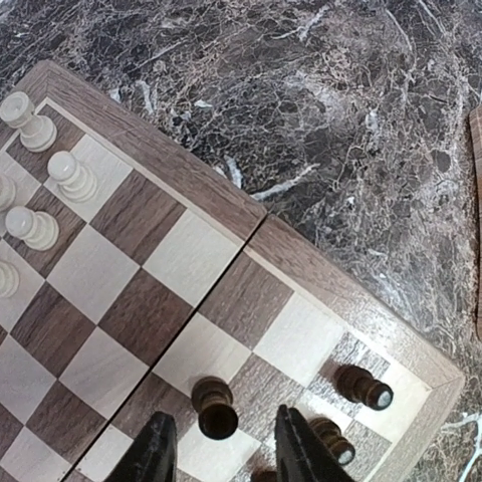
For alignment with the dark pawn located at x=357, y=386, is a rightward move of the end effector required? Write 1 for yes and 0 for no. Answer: 1
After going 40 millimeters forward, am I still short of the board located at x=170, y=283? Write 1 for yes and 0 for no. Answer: 1
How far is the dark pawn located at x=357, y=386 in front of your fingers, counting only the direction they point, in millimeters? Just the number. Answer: 28
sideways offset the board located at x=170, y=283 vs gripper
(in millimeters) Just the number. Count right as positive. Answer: -22
